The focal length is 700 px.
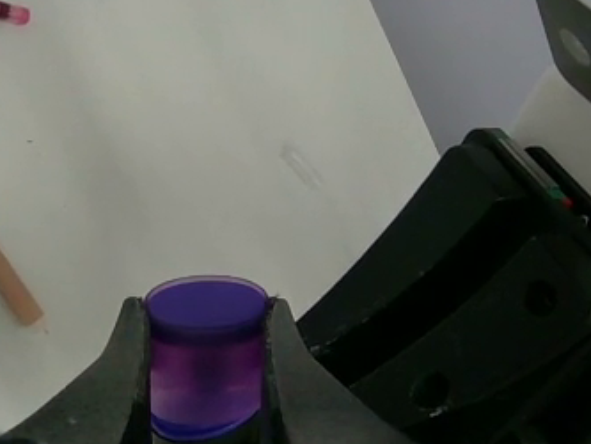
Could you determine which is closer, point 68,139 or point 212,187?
point 68,139

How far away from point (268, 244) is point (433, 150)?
0.299 metres

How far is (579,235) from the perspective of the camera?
16.0 centimetres

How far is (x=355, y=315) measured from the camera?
0.180 meters

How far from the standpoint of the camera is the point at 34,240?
0.344m

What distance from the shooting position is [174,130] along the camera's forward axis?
445 mm

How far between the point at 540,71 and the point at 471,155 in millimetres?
588

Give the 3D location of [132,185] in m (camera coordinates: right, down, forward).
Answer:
(-0.097, -0.022, 0.404)

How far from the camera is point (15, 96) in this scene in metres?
0.357

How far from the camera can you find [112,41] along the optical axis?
0.422 m

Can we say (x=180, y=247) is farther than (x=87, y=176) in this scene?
Yes

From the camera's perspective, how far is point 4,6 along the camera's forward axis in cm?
35.8

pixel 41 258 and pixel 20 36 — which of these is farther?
pixel 20 36

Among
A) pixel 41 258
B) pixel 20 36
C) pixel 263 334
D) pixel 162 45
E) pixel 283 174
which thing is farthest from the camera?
pixel 283 174

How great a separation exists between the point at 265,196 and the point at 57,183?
0.557 ft

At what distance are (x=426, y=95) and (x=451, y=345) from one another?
64.1 centimetres

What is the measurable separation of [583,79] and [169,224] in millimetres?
295

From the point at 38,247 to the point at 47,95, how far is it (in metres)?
0.089

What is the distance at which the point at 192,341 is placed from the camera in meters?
0.133

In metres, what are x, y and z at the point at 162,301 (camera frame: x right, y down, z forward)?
(-0.027, 0.016, 0.137)

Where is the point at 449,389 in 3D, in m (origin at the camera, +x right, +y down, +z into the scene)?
(0.035, 0.038, 0.162)

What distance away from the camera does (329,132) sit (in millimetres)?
584

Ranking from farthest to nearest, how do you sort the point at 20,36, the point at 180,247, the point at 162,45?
1. the point at 162,45
2. the point at 180,247
3. the point at 20,36
